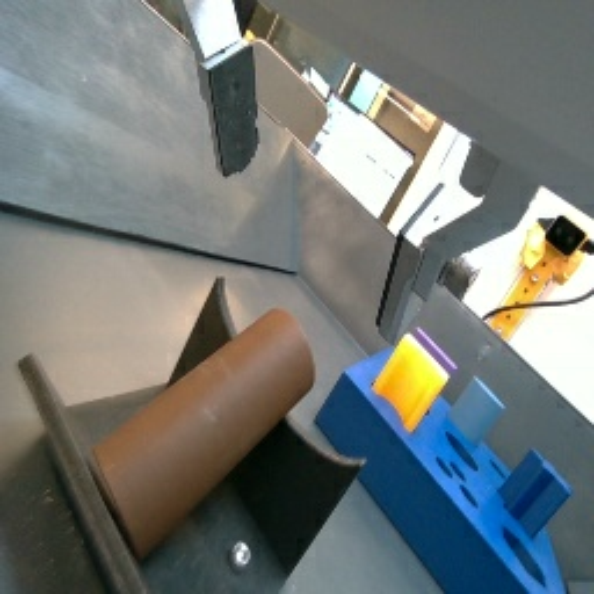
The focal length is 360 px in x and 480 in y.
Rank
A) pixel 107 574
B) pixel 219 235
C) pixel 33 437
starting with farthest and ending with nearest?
pixel 219 235 → pixel 33 437 → pixel 107 574

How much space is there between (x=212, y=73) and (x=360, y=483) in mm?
281

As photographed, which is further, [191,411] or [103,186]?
[103,186]

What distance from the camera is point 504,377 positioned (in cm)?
53.5

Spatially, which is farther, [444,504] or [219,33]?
[444,504]

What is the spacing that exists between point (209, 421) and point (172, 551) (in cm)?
5.6

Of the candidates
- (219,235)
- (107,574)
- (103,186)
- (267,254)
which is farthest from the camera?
(267,254)

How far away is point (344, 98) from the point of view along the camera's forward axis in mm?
2577

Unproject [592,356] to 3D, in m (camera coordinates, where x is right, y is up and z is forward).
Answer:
(1.155, -0.170, 1.370)

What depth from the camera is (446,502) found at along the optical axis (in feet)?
0.968

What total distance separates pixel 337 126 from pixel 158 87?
232.2 centimetres

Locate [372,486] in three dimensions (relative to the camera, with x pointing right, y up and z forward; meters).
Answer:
(0.073, -0.127, 0.323)

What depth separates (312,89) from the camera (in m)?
1.323

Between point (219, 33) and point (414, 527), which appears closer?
point (219, 33)

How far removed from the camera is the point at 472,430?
0.437m

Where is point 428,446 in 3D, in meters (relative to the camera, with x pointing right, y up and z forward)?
(0.130, -0.106, 0.340)

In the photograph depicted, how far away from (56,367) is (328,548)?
0.192 m

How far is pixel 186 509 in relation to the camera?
0.492 feet

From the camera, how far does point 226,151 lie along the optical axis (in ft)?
0.569

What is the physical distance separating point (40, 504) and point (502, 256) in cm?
111.2

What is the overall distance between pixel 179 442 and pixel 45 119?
26.3cm

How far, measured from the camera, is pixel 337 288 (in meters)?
0.637

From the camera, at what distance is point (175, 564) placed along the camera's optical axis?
165 millimetres
